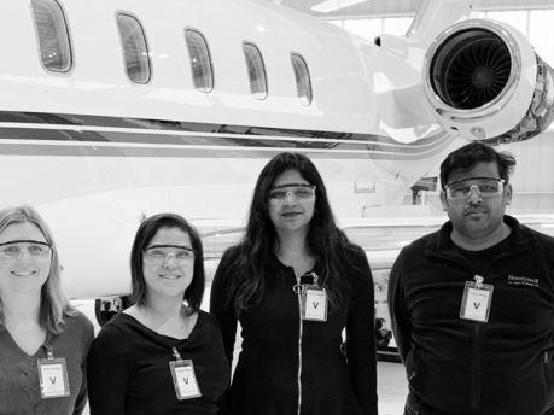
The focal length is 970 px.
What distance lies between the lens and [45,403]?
275 cm

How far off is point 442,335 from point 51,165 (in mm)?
3566

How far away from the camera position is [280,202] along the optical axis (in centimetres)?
323

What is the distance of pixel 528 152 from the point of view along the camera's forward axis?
23703mm

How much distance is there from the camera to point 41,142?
6.04 meters

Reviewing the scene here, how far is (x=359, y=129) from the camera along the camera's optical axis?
10771mm

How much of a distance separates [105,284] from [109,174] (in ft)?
2.89

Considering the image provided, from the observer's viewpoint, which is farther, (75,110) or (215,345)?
(75,110)

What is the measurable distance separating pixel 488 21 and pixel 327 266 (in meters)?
7.90

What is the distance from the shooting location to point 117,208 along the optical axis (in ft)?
22.7

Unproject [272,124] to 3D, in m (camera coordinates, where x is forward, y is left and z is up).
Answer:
(9.03, 0.05, 0.75)

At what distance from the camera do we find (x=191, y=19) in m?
8.00

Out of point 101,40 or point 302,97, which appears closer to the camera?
point 101,40

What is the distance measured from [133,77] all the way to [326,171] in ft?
12.0

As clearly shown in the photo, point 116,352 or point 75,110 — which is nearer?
point 116,352

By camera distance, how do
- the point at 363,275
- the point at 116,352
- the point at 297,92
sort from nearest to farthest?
the point at 116,352 < the point at 363,275 < the point at 297,92

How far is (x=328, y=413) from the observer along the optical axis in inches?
124

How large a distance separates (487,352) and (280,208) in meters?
0.82

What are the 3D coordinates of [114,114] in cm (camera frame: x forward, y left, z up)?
(676, 114, 65)

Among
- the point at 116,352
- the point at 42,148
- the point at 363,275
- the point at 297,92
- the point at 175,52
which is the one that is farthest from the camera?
the point at 297,92

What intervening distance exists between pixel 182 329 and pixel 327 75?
7.53 metres

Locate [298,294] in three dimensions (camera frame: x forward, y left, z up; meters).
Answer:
(3.20, -0.07, -0.29)

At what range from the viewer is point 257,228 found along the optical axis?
129 inches
